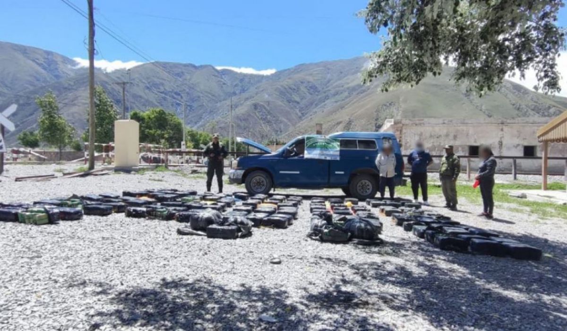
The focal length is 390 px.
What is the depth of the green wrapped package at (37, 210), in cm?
705.1
